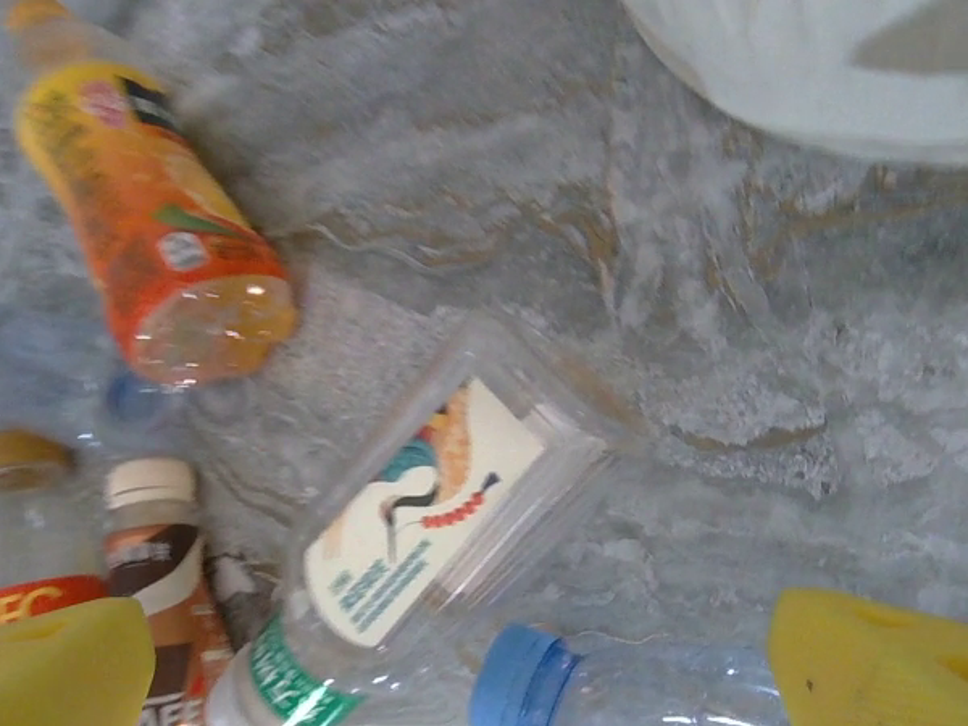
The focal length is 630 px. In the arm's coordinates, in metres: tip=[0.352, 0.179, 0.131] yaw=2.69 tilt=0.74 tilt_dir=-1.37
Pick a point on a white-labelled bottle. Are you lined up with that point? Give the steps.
White-labelled bottle: at (418, 555)
Going straight down, the gripper lands at: (638, 543)
Offset right in the image ≈ -0.039 m
Offset up in the image ≈ 0.002 m
Image right, in the arm's axes = (cos(yaw), sin(yaw)) = (cos(2.69), sin(2.69)) = (-0.900, 0.436)
Image up, in the arm's axes = (-sin(yaw), cos(yaw)) = (-0.436, -0.900)
Move = offset right × image right + offset up × image up = -0.039 × (-0.900, 0.436) + 0.002 × (-0.436, -0.900) = (0.034, -0.019) m
Goal = tip + move = (0.352, 0.179) + (0.034, -0.019) = (0.386, 0.160) m
Length of the move = √(0.034² + (-0.019)²) = 0.039 m
Lined up (within 0.02 m)? 0.039 ≥ 0.02, so no
